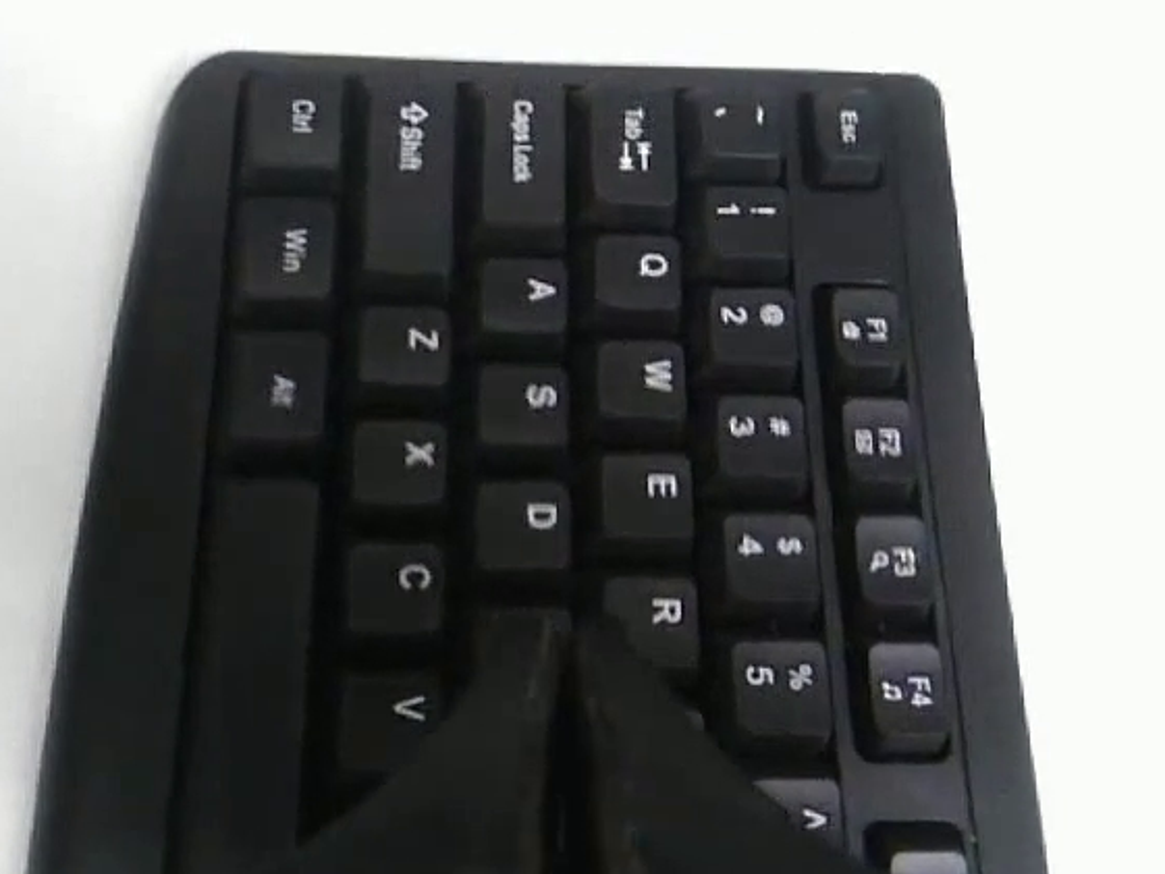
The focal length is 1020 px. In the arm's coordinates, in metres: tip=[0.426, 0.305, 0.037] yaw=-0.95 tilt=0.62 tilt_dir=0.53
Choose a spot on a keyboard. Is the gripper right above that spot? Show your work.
Keyboard: at (408, 314)
Going straight down, the gripper lands at: (543, 740)
Offset right in the picture: about -0.023 m
Offset up in the picture: about 0.066 m
Picture right, in the arm's axes = (cos(yaw), sin(yaw)) = (cos(-0.95), sin(-0.95)) = (0.582, -0.813)
Picture up, in the arm's axes = (-sin(yaw), cos(yaw)) = (0.813, 0.582)
Move = offset right * picture right + offset up * picture up = -0.023 * (0.582, -0.813) + 0.066 * (0.813, 0.582) = (0.040, 0.057) m
Target = tip + move = (0.426, 0.305) + (0.040, 0.057) = (0.466, 0.362) m
Length of the move = sqrt(0.040^2 + 0.057^2) = 0.070 m
Lined up (within 0.02 m)? 0.070 >= 0.02, so no
